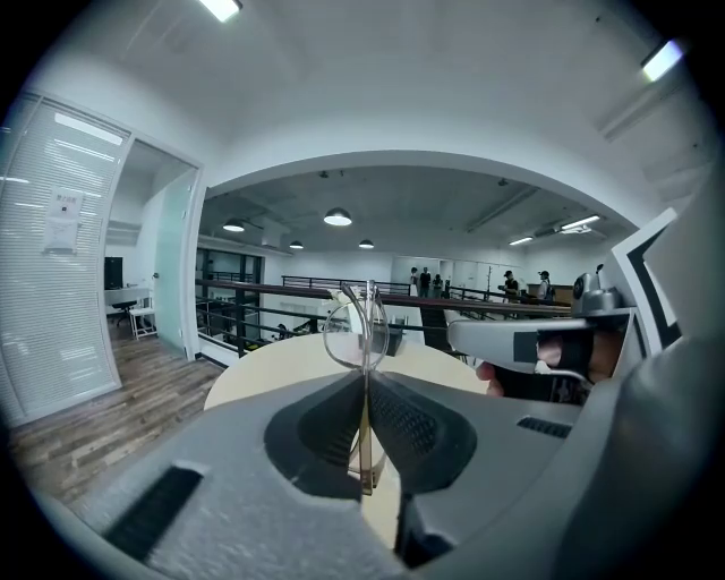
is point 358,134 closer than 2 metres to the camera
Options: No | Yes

Yes

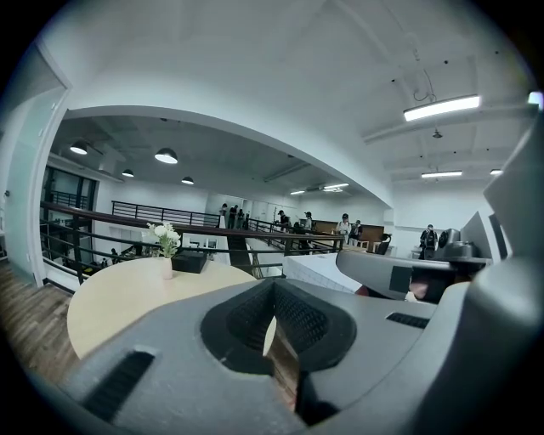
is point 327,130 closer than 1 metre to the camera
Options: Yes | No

No

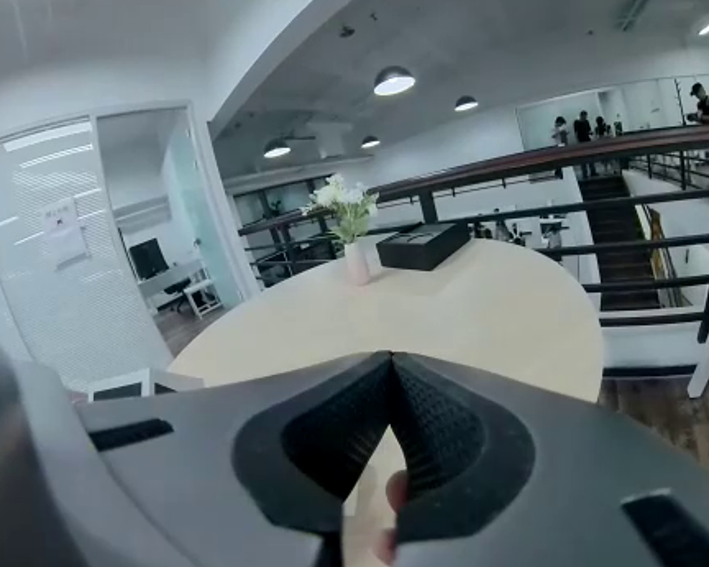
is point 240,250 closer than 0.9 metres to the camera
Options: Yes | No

No

